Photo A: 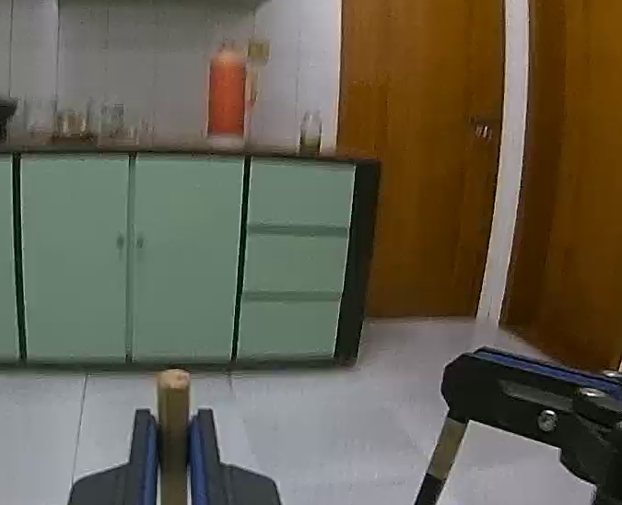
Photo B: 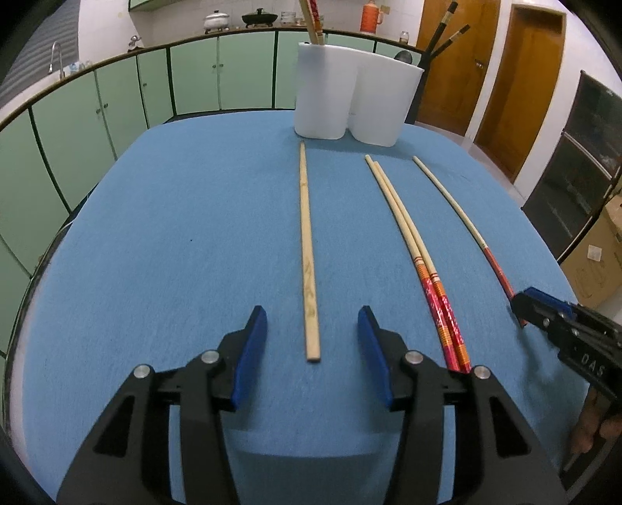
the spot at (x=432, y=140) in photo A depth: 2.60 m.
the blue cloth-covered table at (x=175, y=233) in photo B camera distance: 0.16 m.
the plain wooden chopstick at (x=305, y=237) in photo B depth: 0.16 m.
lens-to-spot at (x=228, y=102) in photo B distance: 1.62 m.
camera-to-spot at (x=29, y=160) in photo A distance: 1.58 m.
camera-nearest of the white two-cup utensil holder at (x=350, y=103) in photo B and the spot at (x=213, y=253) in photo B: The spot at (x=213, y=253) in photo B.
